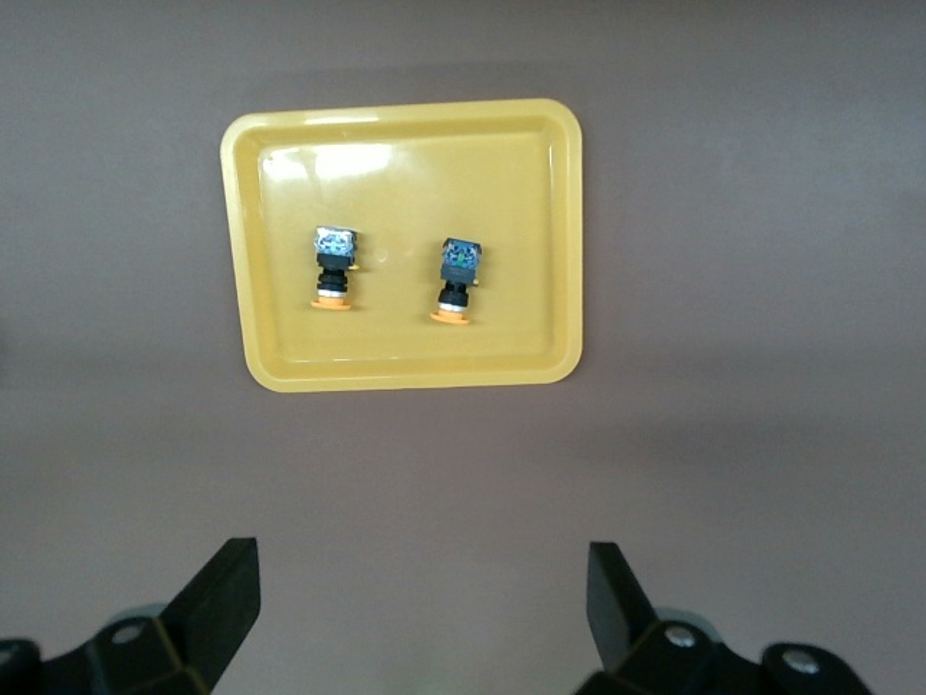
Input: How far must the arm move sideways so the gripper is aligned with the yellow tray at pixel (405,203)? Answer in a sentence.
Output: It's 45 mm left.
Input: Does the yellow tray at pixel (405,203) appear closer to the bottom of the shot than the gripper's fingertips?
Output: No.
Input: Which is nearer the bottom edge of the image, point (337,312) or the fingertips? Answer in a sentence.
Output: The fingertips are nearer the bottom of the image than point (337,312).
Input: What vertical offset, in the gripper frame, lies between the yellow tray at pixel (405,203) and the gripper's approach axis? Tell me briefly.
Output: Approximately 158 mm up.
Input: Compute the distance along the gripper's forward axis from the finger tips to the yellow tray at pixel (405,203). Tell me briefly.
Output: Estimated 409 mm.
